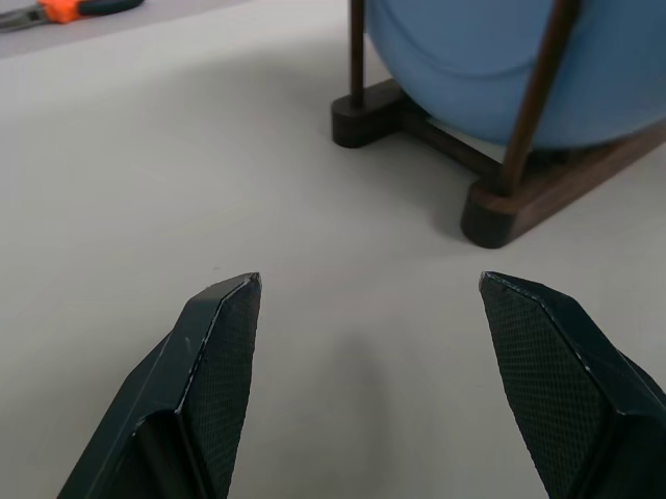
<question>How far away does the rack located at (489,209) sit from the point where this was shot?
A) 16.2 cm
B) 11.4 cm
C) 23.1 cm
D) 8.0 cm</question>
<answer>A</answer>
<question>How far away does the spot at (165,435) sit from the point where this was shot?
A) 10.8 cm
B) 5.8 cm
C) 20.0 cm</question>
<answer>B</answer>
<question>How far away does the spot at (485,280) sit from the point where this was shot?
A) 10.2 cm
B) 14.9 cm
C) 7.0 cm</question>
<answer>A</answer>
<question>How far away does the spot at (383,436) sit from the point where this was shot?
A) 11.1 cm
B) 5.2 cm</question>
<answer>A</answer>
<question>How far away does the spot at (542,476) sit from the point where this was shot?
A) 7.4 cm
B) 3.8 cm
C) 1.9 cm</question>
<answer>A</answer>
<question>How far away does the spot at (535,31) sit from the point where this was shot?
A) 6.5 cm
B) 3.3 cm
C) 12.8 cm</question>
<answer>C</answer>
